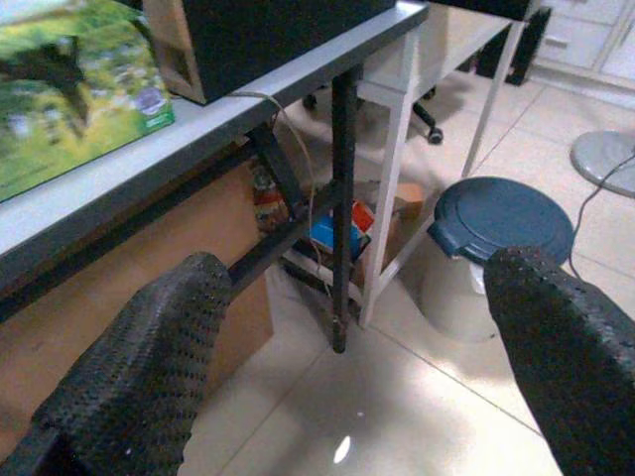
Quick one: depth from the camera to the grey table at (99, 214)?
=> 23 cm
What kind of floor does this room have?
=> Shiny, pale tiles
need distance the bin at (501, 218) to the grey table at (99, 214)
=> 75 cm
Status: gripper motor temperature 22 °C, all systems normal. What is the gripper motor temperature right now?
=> The gripper motor temperature is 22 °C.
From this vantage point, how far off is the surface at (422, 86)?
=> 59 cm
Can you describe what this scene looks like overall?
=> Two tables stand end to end on a shiny tiled floor, with cardboard boxes and other items stored beneath them. A pale container with a dark blue lid sits beside the tables, and a dark textured gripper finger shows on each side of the view. A bright green and yellow picture and a dark boxy object are on the nearer table.
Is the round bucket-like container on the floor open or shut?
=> Shut, with its lid on
